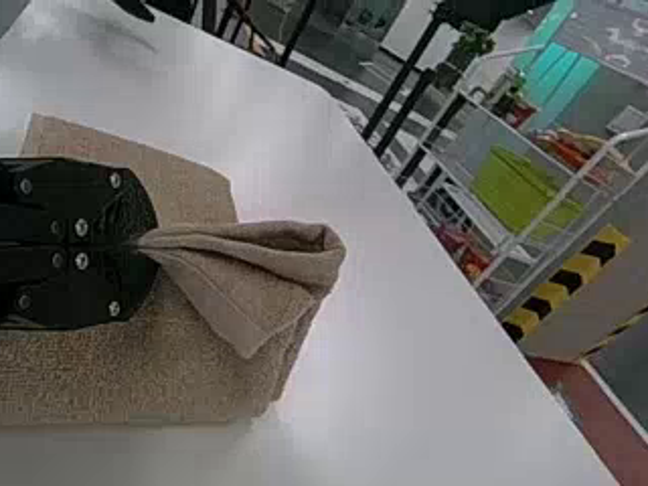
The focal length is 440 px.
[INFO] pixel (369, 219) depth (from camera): 24 in
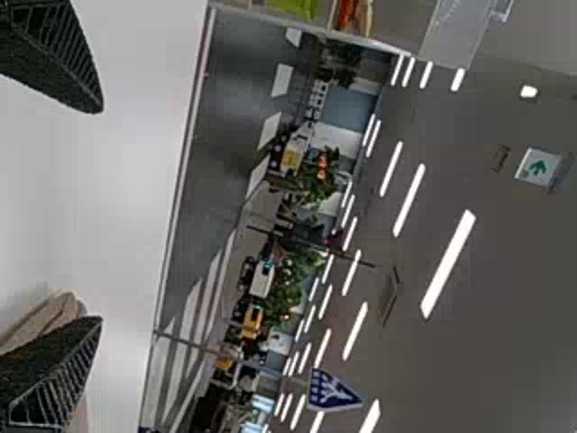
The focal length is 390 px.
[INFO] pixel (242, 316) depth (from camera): 330 in
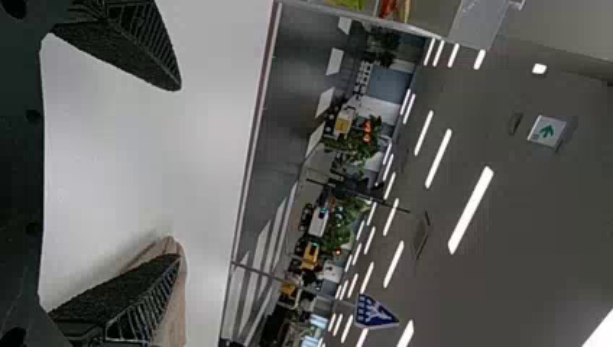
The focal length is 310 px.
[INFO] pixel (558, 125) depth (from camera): 103 in
